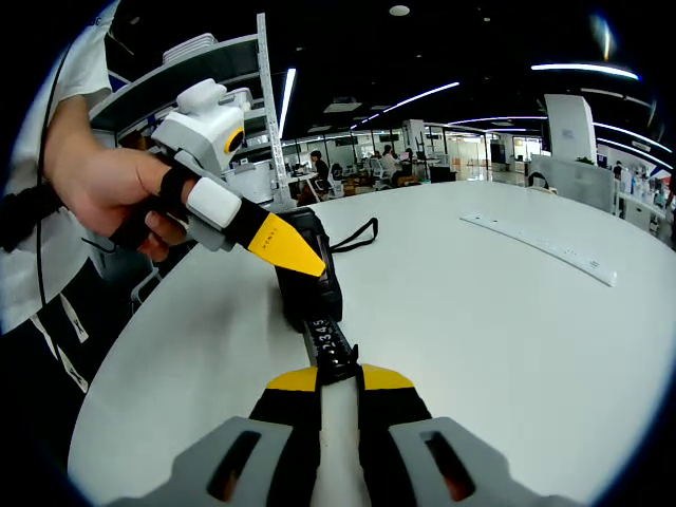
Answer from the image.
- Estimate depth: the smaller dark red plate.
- no smaller dark red plate in view
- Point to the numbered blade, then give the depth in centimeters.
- [329, 342], 13.1 cm
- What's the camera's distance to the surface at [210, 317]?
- around 20.1 cm
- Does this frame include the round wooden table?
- nope
